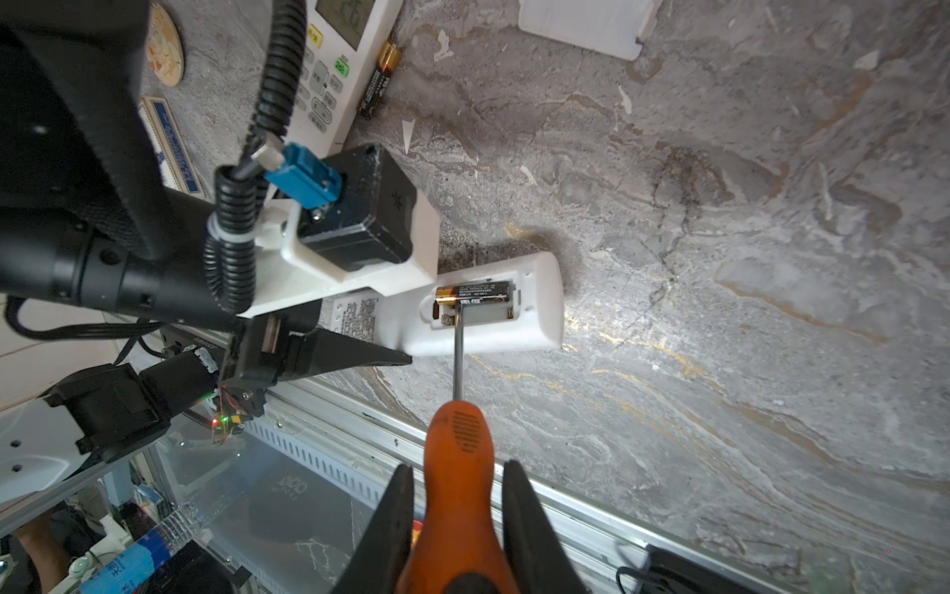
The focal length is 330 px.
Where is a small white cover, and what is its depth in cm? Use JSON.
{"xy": [580, 20], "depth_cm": 15.5}
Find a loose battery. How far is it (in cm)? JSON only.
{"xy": [379, 79], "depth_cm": 20.4}
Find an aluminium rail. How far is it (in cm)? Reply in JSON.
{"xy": [565, 504], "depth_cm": 24.9}
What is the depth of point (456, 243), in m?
0.22
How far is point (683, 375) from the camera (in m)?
0.18
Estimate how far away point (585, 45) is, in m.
0.16
